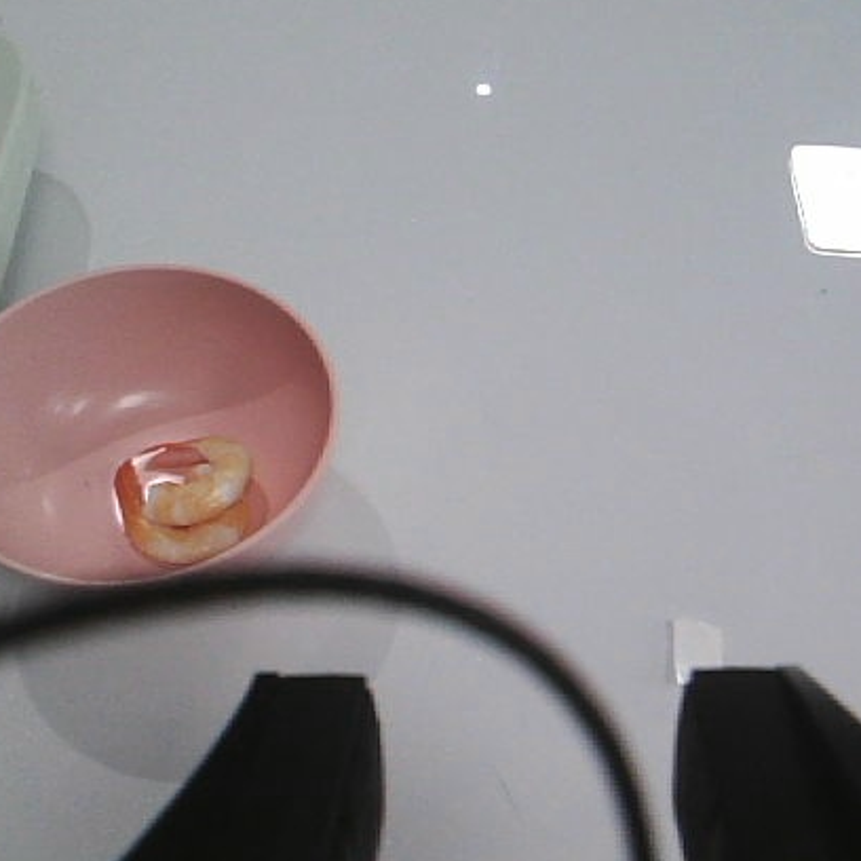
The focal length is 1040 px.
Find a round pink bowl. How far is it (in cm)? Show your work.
Position in the image: (125, 359)
Edge pixels: (99, 274), (160, 576)
Span in the image = sqrt((160 - 99)^2 + (576 - 274)^2) = 308 px
Real span: about 11.4 cm
Distance = focal length * real span / span in the image = 1040 * 11.4 / 308 = 38.5 cm
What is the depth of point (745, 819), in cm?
8.7
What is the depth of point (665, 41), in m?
0.60
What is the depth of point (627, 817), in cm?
35.4
